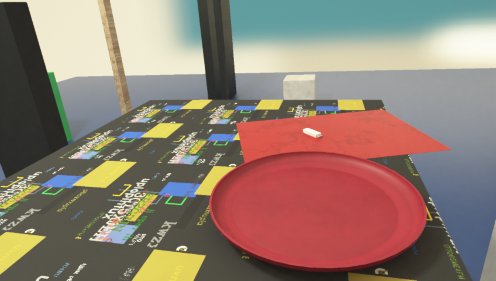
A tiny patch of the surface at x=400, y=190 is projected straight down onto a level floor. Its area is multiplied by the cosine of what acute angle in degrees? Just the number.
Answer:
26
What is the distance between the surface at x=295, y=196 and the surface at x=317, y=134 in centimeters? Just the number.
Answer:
24
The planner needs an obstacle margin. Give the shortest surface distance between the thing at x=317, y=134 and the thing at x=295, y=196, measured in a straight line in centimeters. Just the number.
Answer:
11
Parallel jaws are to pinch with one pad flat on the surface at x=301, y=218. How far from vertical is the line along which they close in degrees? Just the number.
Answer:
0
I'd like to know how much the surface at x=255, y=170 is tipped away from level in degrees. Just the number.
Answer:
23
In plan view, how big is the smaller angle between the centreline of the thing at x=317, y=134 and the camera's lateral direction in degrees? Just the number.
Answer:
58
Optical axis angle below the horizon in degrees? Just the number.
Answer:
22
